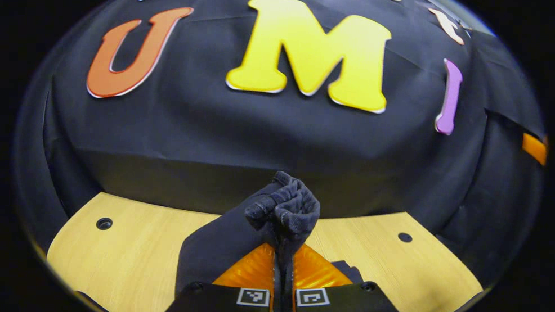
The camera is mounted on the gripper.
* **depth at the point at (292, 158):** 355 millimeters.
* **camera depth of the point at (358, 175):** 389 millimeters.
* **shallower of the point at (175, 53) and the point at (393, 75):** The point at (175, 53).
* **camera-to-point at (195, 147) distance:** 325 millimeters.
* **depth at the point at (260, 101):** 310 millimeters.
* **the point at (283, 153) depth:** 349 millimeters.
